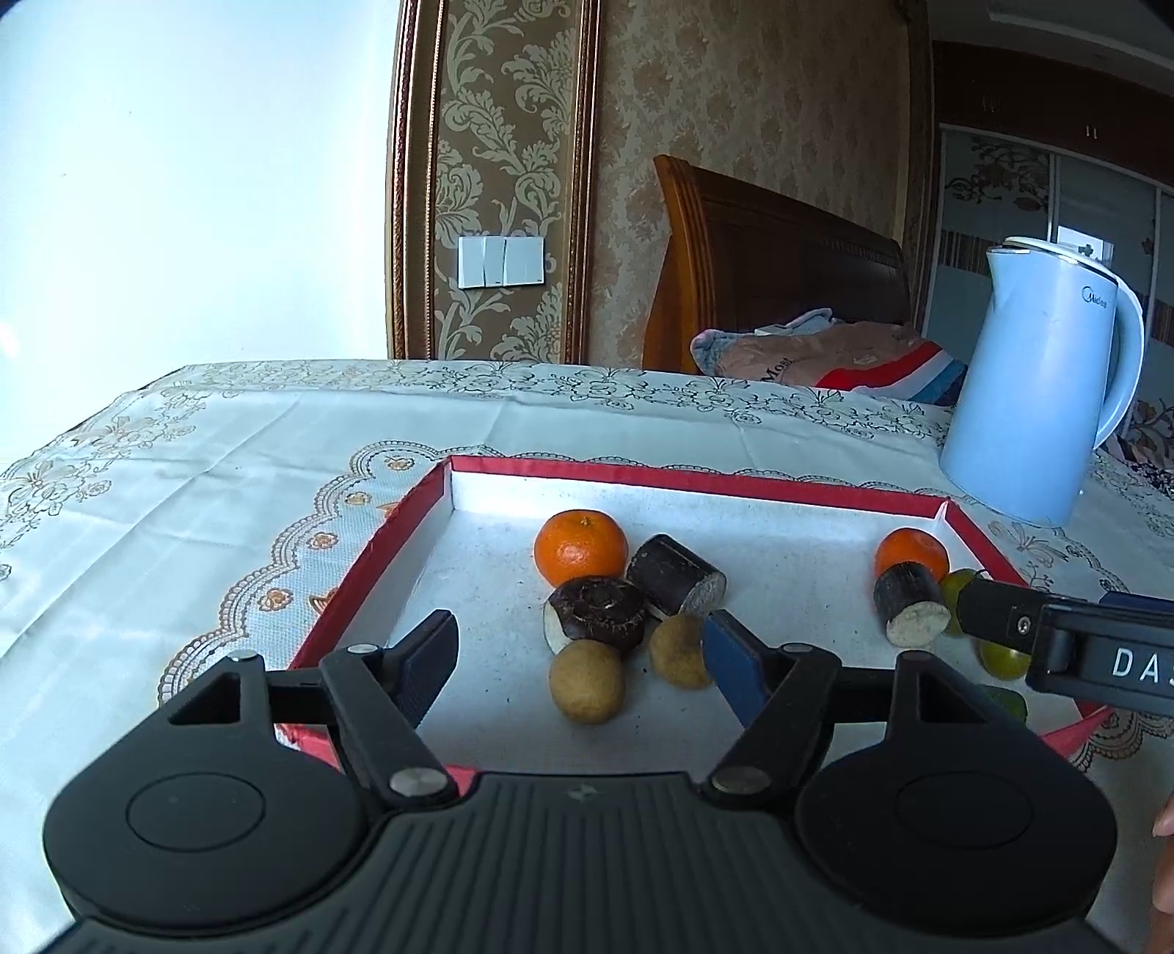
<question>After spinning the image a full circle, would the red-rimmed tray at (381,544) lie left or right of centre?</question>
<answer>Left.</answer>
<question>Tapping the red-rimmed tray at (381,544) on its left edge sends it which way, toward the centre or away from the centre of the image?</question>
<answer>Toward the centre.</answer>
